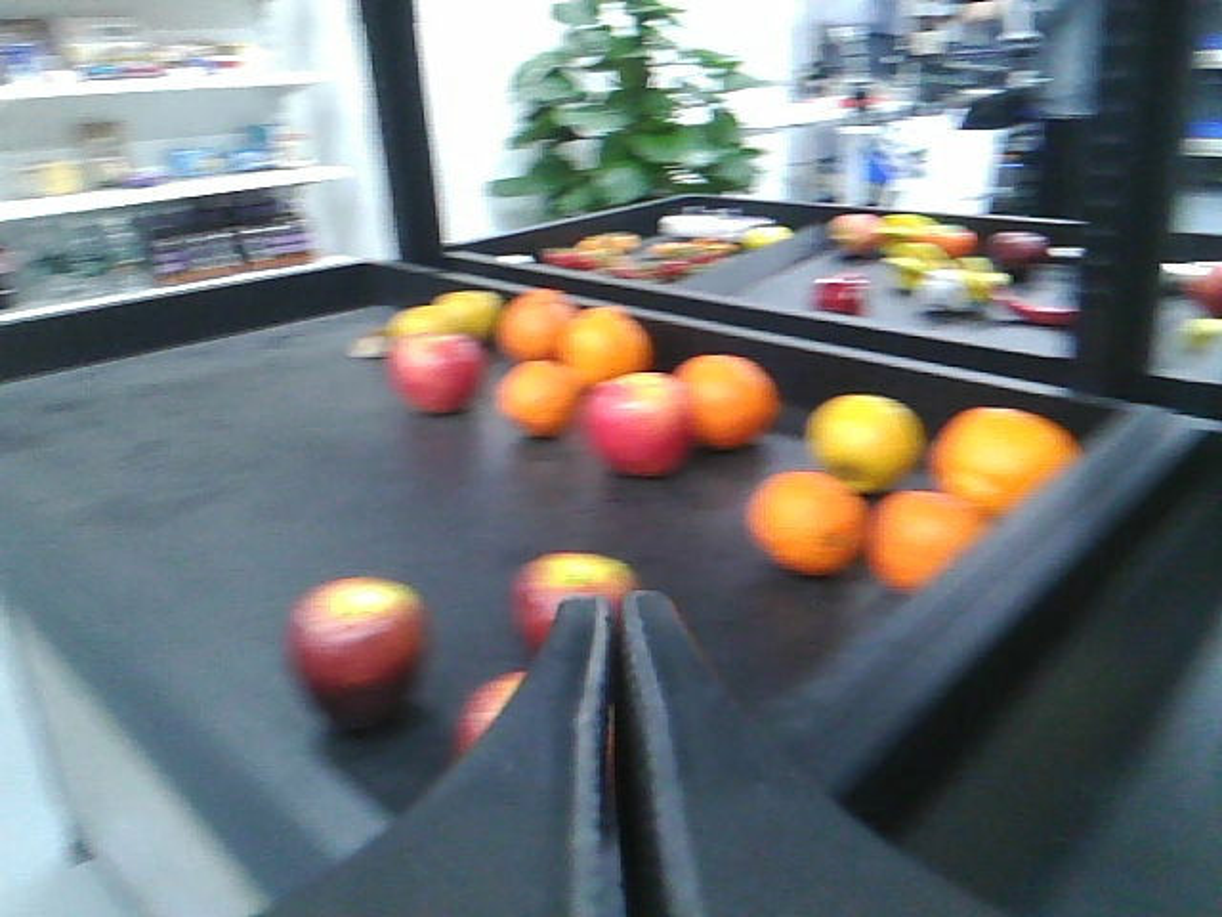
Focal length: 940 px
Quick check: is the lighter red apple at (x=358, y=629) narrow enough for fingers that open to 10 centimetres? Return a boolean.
True
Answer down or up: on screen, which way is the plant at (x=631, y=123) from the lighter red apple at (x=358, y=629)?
Up
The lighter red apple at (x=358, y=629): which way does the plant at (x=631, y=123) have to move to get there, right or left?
Left
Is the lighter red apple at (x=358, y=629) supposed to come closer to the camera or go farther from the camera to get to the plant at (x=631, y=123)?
Farther
